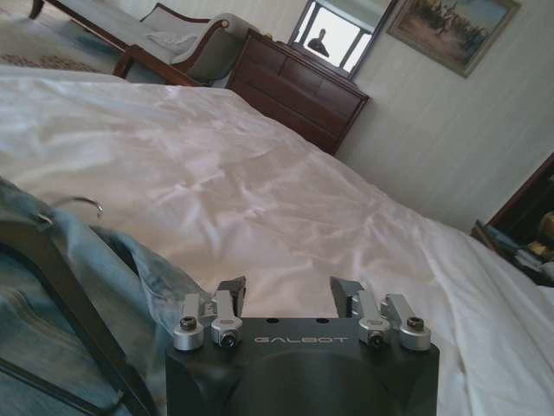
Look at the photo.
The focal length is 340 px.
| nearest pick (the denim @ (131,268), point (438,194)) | The denim @ (131,268) |
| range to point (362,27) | 2.9 metres |
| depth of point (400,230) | 1.2 metres |
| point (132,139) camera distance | 0.7 metres |
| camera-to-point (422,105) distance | 3.0 metres |
